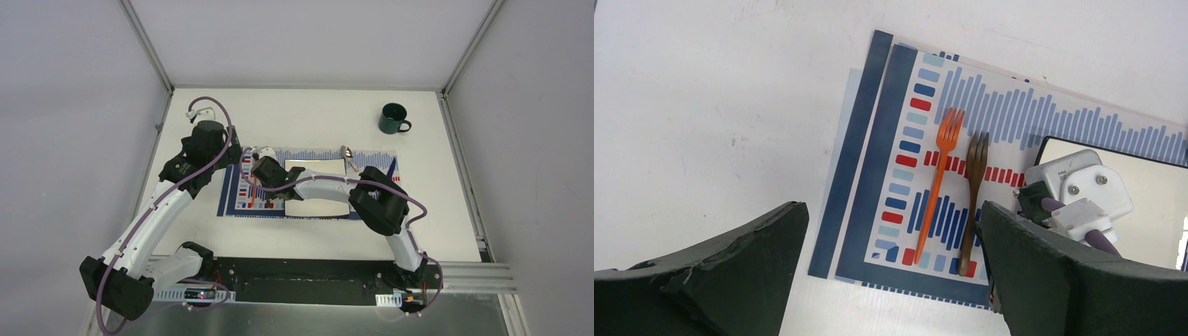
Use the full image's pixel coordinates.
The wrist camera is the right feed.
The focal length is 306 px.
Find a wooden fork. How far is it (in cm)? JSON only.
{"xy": [973, 188], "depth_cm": 34.4}
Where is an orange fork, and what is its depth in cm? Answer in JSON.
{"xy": [937, 183], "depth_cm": 33.8}
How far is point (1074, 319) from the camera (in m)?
0.072
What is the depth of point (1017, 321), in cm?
10.5
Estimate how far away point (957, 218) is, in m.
0.347
